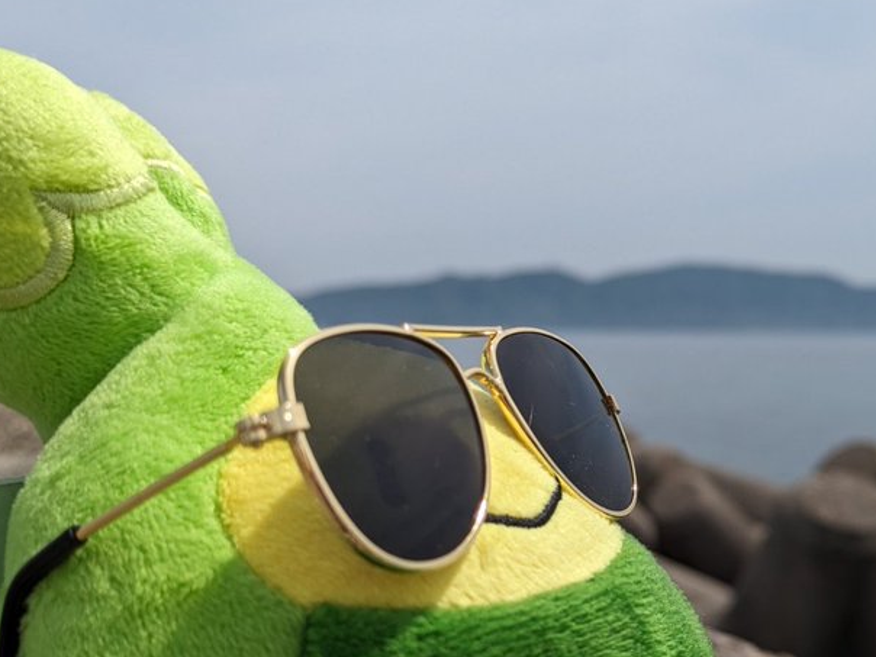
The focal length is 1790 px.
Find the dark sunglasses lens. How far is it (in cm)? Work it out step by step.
Position in the image: (395, 440)
Endpoints: (341, 335), (451, 551)
Size in the image = √((451 - 341)² + (551 - 335)²) = 242 px
Real size ≈ 2.9 cm
Depth = focal length × real size / size in the image = 1790 × 2.9 / 242 = 21.5 cm
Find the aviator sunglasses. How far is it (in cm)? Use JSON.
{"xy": [382, 461], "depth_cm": 21.1}
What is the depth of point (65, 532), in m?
0.213
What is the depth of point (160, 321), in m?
0.238
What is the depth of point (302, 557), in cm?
20.9
